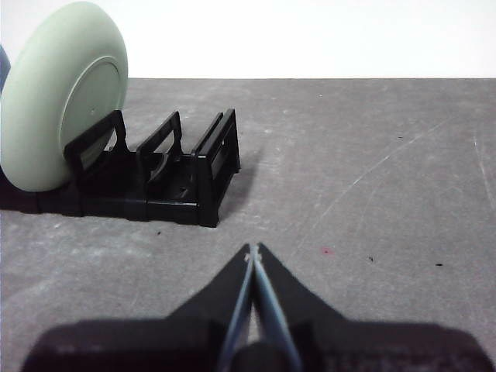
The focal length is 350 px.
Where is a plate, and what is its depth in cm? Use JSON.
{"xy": [66, 81], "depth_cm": 29.6}
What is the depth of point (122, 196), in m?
0.360
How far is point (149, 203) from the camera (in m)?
0.350
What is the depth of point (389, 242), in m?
0.311
